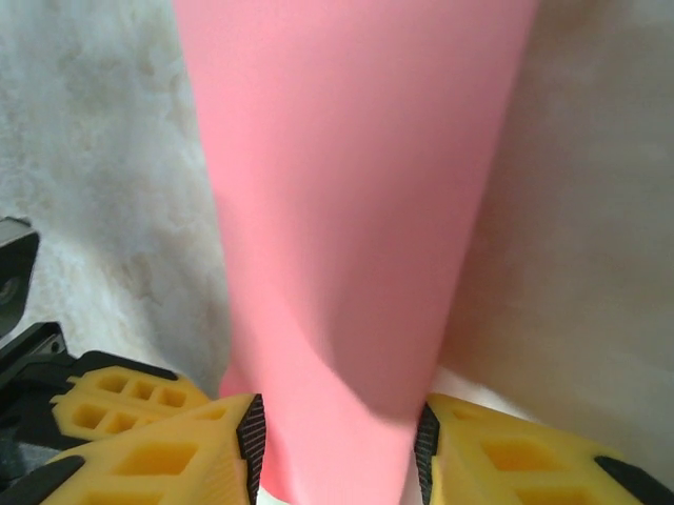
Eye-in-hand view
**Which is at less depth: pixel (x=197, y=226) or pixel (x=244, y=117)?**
I'd say pixel (x=244, y=117).

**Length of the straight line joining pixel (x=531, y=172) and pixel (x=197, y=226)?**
Approximately 129 millimetres.

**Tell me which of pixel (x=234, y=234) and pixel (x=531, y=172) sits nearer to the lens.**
That would be pixel (x=531, y=172).

